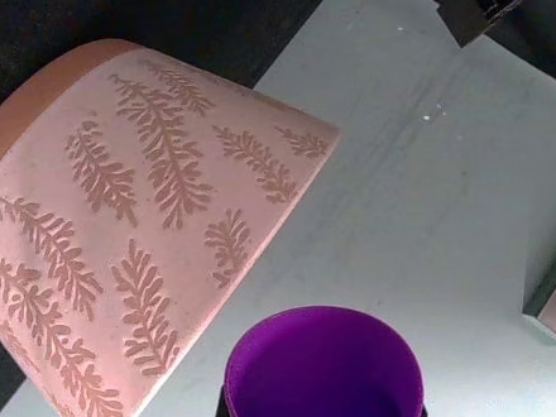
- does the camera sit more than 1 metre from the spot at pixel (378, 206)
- No
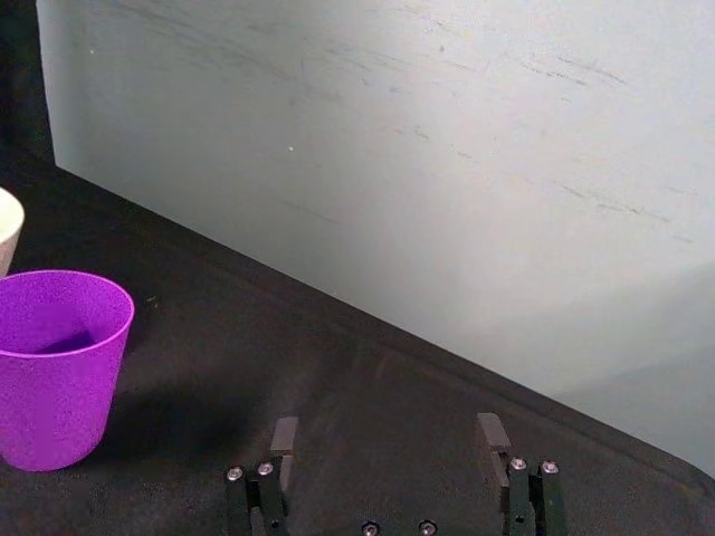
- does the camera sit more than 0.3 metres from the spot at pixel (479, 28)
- Yes
